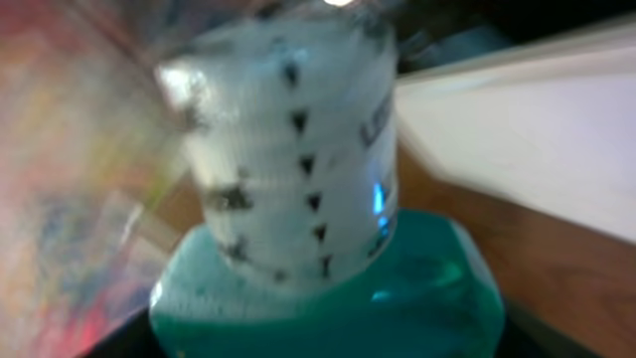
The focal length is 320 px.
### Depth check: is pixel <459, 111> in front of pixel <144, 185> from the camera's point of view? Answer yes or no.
yes

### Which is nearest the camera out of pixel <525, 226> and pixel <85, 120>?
pixel <525, 226>

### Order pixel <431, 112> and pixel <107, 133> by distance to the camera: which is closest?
pixel <431, 112>

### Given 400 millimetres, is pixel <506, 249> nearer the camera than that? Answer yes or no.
no

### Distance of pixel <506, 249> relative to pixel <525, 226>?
65 millimetres

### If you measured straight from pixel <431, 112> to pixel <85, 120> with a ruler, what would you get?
903 millimetres

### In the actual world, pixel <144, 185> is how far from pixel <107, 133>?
172 millimetres

